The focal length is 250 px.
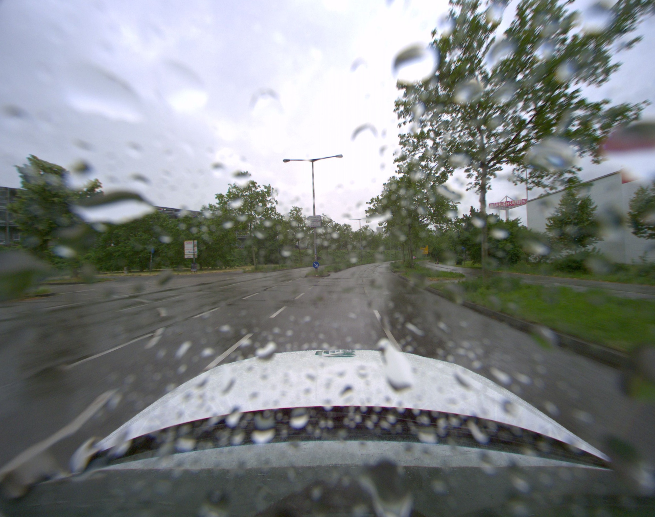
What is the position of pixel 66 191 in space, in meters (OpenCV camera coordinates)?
(-19.01, -4.64, 17.56)

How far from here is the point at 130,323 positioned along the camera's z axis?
19.3 ft

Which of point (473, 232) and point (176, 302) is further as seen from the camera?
point (473, 232)

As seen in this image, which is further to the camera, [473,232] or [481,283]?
[473,232]

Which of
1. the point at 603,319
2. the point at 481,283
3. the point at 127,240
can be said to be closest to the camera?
the point at 603,319

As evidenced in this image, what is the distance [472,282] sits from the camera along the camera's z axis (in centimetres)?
939

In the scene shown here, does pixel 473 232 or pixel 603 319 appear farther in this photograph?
pixel 473 232

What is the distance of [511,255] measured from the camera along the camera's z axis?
65.7 ft

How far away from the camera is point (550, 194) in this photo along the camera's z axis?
10796 mm

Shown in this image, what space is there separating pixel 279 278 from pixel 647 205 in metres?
25.6

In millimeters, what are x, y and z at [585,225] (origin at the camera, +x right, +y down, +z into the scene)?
(23087, -2865, 22324)

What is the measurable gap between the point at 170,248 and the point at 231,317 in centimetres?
3330

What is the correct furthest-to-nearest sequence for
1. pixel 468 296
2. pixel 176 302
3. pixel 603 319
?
pixel 176 302 → pixel 468 296 → pixel 603 319

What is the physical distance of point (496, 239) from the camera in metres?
21.3

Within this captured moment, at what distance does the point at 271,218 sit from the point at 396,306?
73.8ft

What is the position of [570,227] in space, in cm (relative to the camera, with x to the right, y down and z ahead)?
(2193, -271, 2252)

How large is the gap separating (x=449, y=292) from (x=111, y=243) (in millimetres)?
47100

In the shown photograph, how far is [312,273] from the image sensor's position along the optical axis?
808 inches

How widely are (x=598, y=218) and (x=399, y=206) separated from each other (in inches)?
714

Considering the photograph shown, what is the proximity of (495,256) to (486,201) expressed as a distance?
1558 cm

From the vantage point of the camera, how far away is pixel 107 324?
5.93m

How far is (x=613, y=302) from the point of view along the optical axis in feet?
20.2

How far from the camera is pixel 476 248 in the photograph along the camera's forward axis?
22.7m
